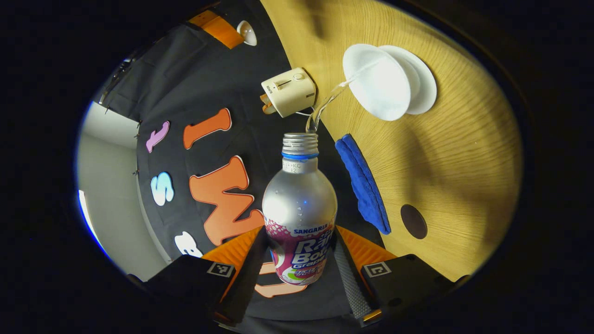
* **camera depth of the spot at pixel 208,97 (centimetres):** 51.7
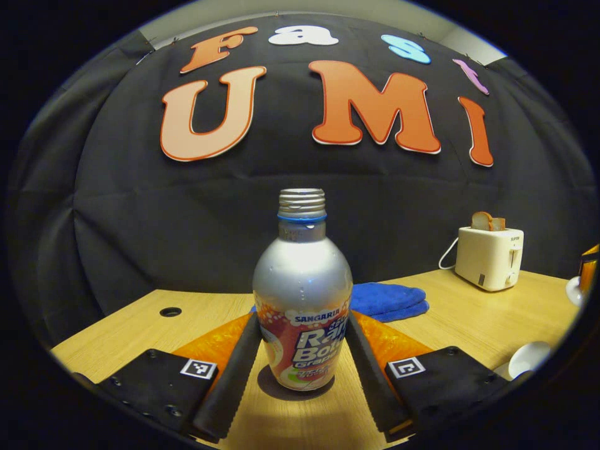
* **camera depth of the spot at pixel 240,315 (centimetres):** 32.4
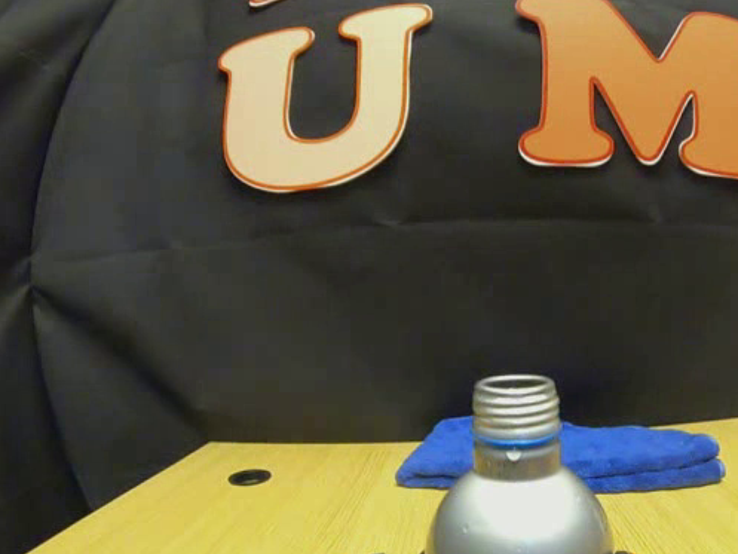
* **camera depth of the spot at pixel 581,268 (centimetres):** 52.7
